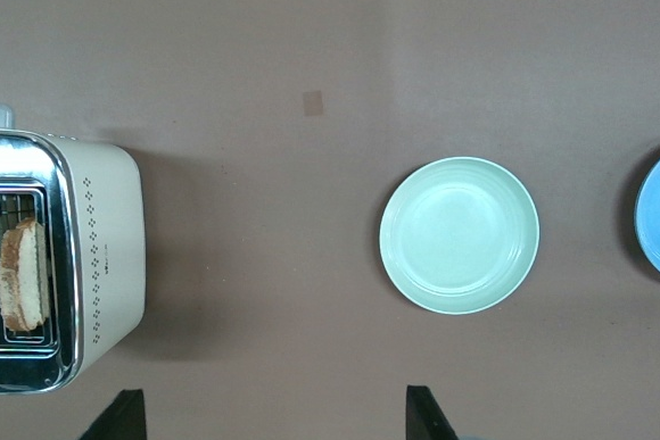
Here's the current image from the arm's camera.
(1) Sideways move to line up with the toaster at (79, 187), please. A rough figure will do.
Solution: left 202 mm
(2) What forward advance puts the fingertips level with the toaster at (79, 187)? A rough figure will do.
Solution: 253 mm
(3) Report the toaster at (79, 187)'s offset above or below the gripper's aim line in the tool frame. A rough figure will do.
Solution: up 82 mm
